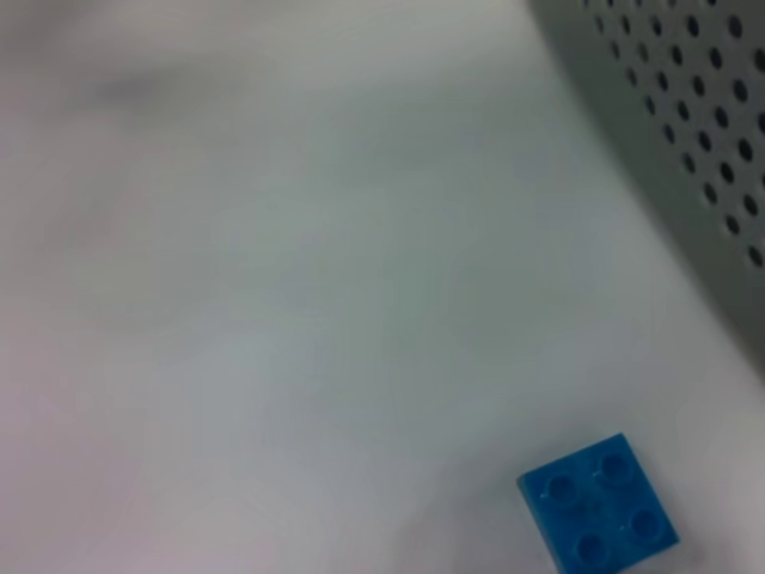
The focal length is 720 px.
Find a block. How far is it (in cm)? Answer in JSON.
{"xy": [598, 502], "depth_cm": 19.6}
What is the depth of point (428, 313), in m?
0.228
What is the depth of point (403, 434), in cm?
21.4
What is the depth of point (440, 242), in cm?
23.7
